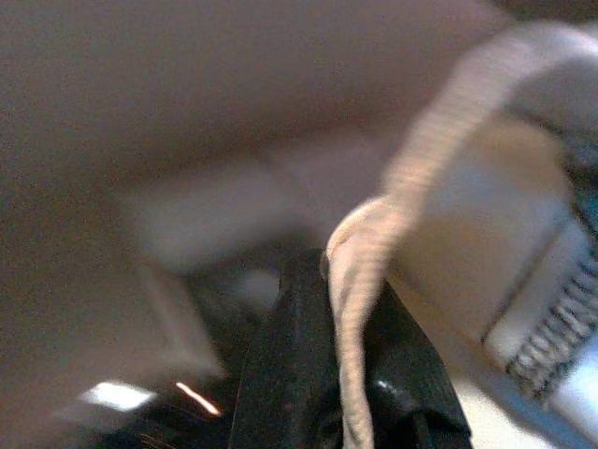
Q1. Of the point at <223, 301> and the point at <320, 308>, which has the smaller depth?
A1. point at <320, 308>

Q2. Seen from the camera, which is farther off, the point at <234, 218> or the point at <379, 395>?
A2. point at <234, 218>

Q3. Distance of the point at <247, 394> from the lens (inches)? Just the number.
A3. 2

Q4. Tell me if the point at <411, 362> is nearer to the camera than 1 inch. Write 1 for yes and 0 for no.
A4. 0

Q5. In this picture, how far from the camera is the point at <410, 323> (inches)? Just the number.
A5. 3

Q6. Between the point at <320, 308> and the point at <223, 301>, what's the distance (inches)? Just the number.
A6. 30

